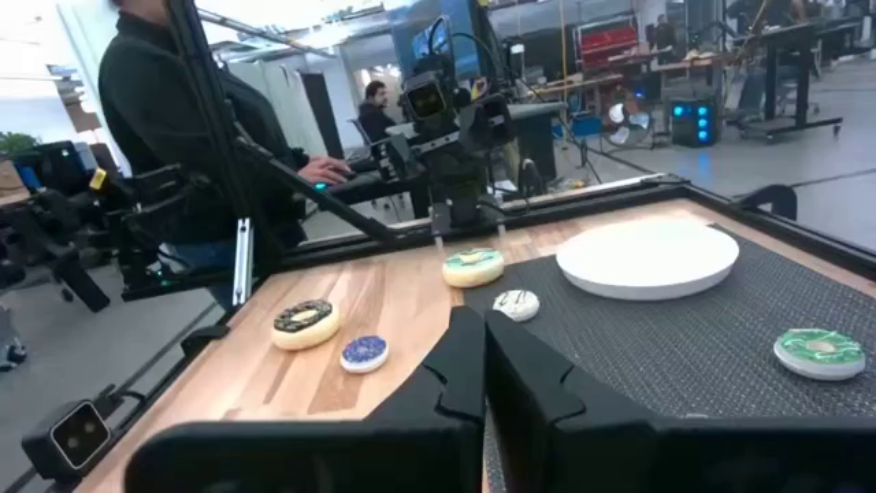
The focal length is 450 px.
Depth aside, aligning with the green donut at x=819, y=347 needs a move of 26.1 cm to the right and 12.3 cm down.
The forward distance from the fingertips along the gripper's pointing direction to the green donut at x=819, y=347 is 17.9 cm.
